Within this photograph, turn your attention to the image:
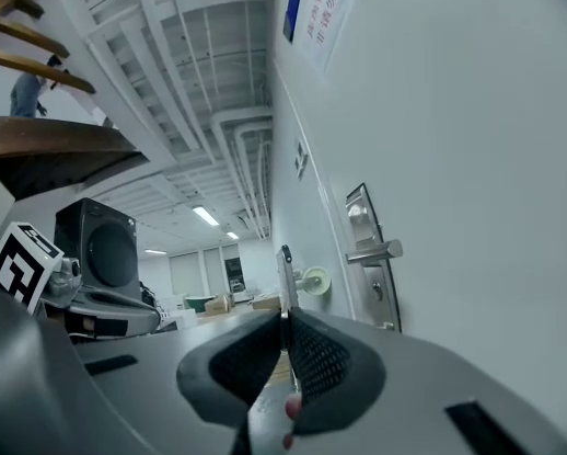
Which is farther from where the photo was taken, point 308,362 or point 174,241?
point 174,241

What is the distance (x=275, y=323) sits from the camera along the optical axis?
0.097 m

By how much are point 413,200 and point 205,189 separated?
2737mm

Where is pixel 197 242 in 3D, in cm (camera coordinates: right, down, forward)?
(-191.5, 34.2, 345.5)

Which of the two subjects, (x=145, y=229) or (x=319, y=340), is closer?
(x=319, y=340)

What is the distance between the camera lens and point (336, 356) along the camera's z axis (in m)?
0.061

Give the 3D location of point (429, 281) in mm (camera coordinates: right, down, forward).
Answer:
(195, 73, 171)

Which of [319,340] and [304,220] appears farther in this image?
[304,220]

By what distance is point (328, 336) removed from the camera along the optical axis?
2.72 inches

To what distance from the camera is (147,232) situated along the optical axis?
9.116 feet

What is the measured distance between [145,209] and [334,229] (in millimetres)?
3207

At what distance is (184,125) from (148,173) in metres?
0.904

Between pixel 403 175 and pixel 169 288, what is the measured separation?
15.494 feet

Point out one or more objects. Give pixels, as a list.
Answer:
- key [285,271]

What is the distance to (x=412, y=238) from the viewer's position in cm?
19.6

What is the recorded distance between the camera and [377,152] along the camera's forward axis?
0.757ft

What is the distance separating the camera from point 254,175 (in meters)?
2.205

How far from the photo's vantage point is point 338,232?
0.458 m
